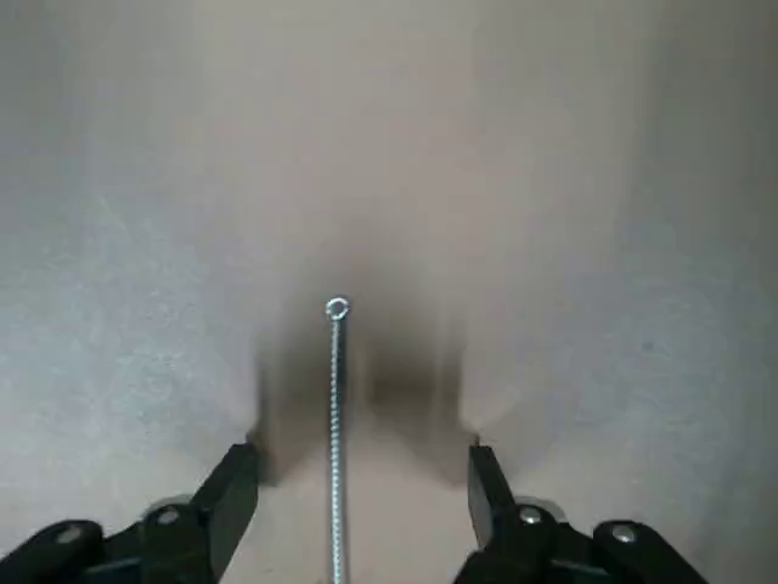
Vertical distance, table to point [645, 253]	0.0 inches
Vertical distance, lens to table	5.4 inches
